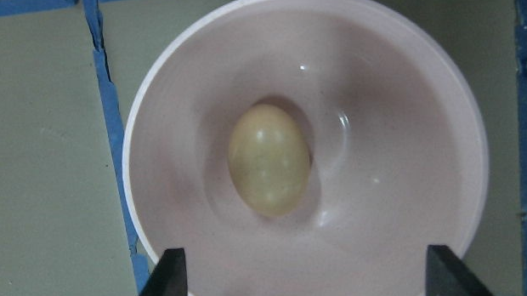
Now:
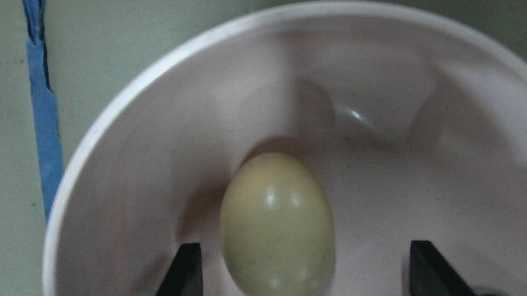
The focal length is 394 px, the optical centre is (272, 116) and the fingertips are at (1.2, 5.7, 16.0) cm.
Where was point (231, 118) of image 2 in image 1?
[234, 85]
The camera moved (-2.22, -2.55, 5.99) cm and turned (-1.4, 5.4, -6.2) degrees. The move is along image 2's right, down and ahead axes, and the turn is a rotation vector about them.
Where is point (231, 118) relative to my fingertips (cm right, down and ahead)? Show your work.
Same point in image 1: (234, 85)
Lens distortion: small
Without the rotation = (234, 85) rotated by (1.4, -5.4, 6.2) degrees = (200, 69)
Disparity in y = 69 - 118 = -49 px
Pixels from centre = 69 - 116 = -47 px
Depth = (focal length × move down - pixels from centre × move ahead) / disparity = (394 × (-2.55) - (-47) × 5.99) / (-49) = (-1004.7 - (-281.53)) / (-49) = -723.17 / (-49) = 14.8 cm
Right of the camera = (x - centre x) × depth / focal length = (231 - 272) × 14.8 / 394 = -1.5 cm
Down from the camera = (y - centre y) × depth / focal length = (118 - 116) × 14.8 / 394 = 0.1 cm
From the fingertips = (right, down, depth) - fingertips = (-1.5, 0.1, 14.8) - (1.2, 5.7, 16.0) = (-2.7, -5.6, -1.2) cm
Between the fingers? no
